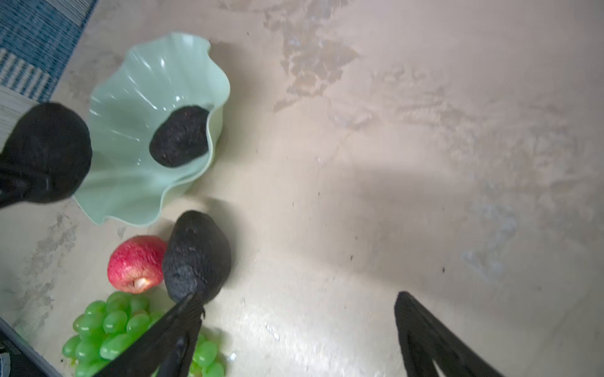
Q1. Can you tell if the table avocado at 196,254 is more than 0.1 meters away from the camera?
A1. yep

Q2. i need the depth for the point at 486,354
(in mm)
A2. approximately 154 millimeters

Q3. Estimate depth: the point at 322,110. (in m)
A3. approximately 0.247 meters

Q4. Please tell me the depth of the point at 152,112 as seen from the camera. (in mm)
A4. approximately 314 millimeters

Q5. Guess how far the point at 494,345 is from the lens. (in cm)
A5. approximately 15.4 centimeters

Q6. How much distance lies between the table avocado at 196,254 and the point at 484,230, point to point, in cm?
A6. approximately 24.5 centimeters

